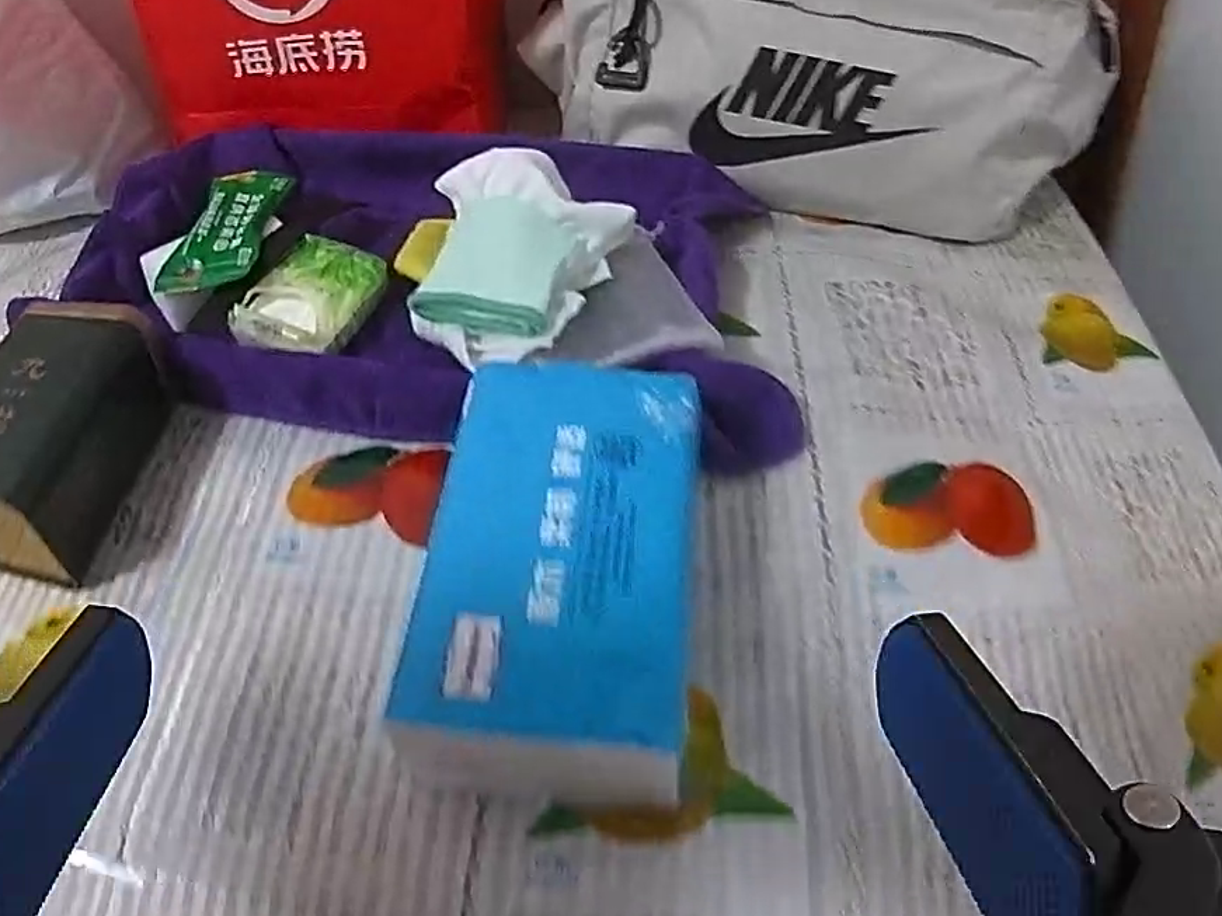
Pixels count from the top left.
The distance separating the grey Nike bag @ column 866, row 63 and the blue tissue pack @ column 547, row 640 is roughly 14.4 inches.
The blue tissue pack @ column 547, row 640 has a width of 3.4 inches.
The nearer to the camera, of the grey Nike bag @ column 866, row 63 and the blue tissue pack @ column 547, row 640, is the blue tissue pack.
